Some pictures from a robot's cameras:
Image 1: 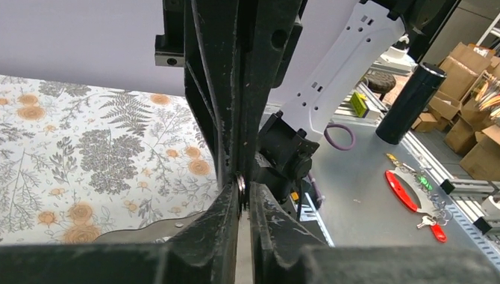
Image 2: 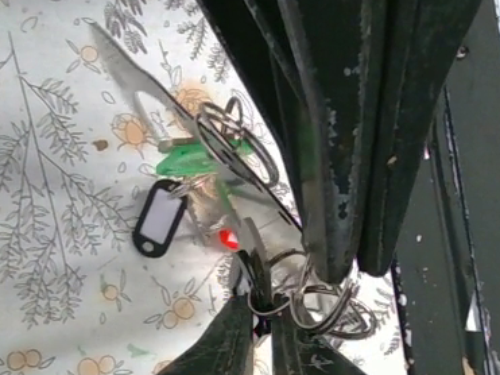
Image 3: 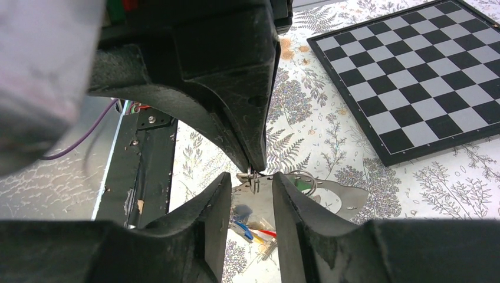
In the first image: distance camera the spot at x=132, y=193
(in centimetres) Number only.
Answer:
48.3
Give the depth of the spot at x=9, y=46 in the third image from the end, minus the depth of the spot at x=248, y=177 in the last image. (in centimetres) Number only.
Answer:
44.1
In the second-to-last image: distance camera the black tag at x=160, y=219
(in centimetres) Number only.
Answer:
33.3
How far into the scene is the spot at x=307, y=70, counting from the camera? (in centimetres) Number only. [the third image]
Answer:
50.6
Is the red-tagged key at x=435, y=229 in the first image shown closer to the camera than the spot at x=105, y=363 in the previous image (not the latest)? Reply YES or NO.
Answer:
NO
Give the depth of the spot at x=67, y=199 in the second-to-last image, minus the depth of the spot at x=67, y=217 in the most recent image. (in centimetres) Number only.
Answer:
-9.8
